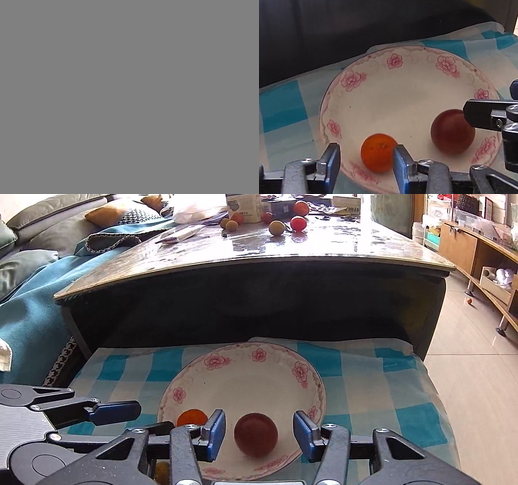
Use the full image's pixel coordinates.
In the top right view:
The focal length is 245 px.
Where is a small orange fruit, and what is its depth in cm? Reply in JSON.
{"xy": [378, 152], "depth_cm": 20.3}
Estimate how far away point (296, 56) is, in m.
0.29
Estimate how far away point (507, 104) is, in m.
0.12
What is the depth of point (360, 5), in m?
0.27
